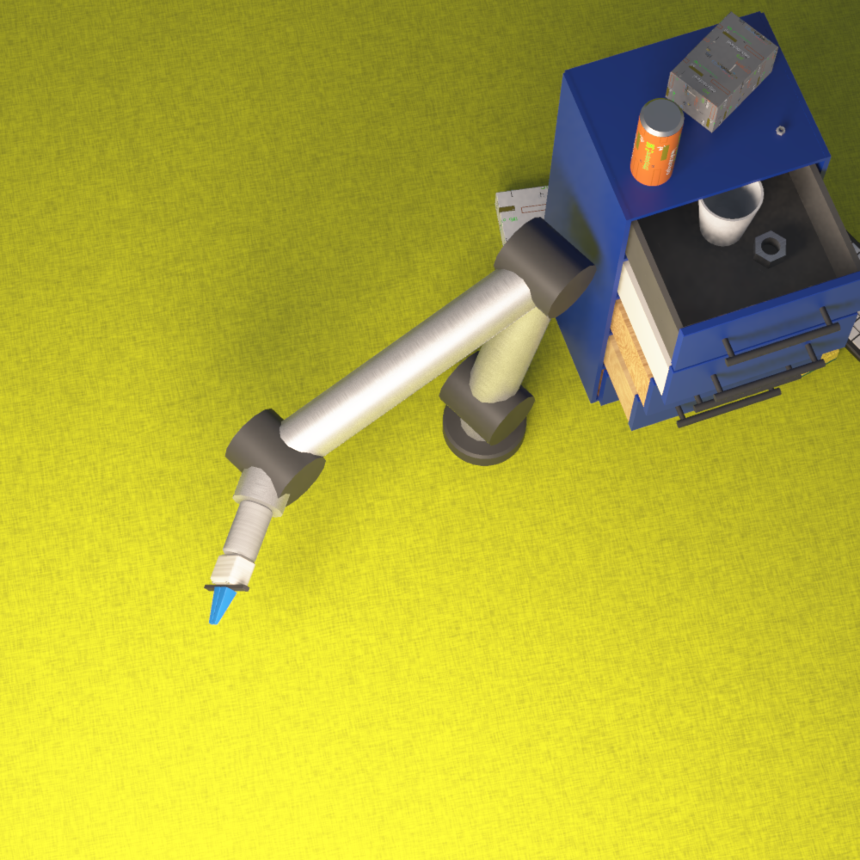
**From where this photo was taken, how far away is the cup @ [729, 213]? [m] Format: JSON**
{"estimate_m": 3.33}

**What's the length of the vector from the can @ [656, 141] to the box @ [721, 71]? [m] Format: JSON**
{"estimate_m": 0.17}

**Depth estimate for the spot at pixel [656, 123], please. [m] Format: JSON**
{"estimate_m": 3.11}

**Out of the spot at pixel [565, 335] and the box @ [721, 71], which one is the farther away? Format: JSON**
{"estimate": "spot at pixel [565, 335]"}

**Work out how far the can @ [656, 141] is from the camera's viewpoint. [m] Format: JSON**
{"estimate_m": 3.12}

